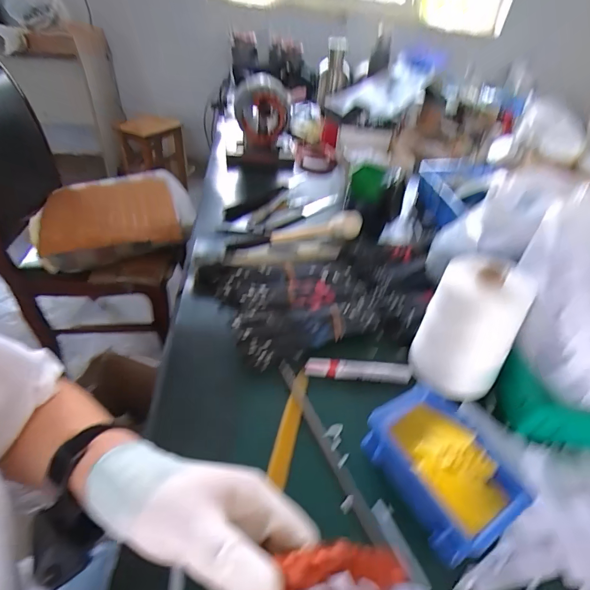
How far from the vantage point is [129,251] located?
104.9cm

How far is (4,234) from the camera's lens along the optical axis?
1.028m

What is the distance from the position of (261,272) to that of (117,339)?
0.850m

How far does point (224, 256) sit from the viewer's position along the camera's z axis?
63.5 centimetres

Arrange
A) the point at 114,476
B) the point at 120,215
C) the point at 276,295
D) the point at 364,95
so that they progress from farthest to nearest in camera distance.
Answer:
the point at 364,95
the point at 120,215
the point at 276,295
the point at 114,476

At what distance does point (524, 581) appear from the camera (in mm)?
345

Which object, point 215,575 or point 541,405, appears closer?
point 215,575

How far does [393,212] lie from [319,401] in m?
0.473

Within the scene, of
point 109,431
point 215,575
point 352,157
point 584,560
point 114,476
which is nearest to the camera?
point 215,575

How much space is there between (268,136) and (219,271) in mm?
582

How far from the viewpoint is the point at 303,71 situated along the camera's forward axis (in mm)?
1769

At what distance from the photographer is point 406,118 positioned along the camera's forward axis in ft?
4.159

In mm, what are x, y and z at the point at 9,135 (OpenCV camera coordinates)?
(-1061, -593, 1350)

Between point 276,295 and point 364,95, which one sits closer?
point 276,295

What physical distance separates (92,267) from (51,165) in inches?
29.02

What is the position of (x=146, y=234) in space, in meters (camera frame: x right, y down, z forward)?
(-0.433, -0.176, 1.059)

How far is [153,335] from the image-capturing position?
4.057 ft

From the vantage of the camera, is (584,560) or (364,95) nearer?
(584,560)

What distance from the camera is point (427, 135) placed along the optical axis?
4.185 ft

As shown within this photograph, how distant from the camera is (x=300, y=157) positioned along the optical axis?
1.108m

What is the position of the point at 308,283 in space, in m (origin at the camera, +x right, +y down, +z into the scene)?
(0.022, -0.019, 0.590)

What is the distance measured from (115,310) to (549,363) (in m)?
1.669

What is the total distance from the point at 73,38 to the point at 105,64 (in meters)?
0.193
